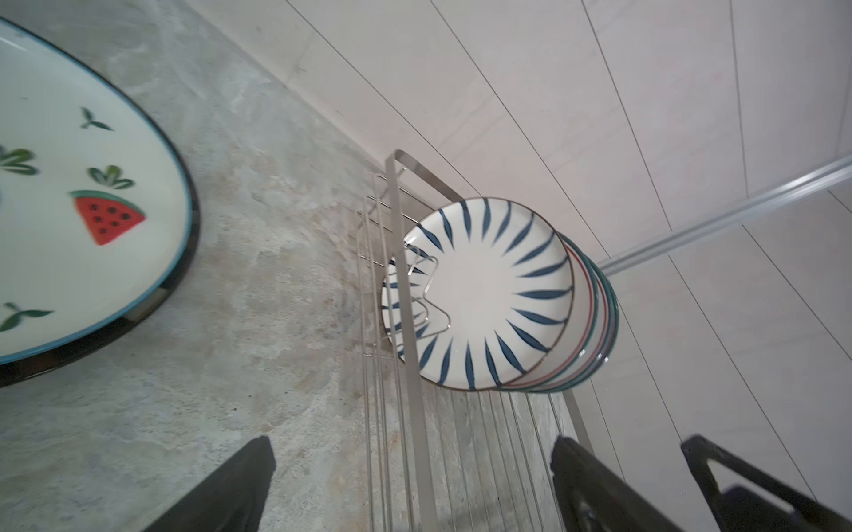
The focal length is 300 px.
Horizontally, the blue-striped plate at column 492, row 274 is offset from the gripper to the right.
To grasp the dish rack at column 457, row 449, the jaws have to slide right.
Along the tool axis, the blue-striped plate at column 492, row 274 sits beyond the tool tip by 8.7in.
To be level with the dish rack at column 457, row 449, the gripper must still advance 7.1in.
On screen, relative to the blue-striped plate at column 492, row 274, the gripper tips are lower.
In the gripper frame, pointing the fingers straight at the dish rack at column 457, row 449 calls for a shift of 2.4in to the right and 9.8in down.
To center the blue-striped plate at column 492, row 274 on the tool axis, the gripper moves 3.5in to the right and 1.7in down.
